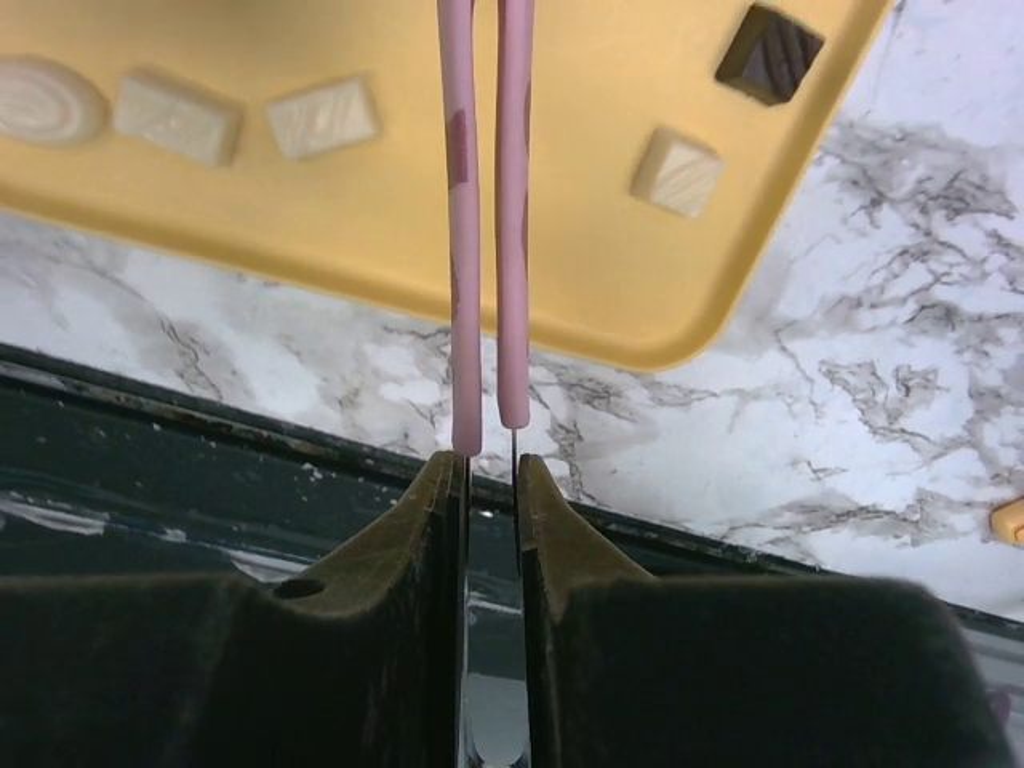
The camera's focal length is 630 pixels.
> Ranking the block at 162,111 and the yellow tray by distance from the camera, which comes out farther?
The yellow tray
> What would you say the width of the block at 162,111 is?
Roughly 0.024 meters
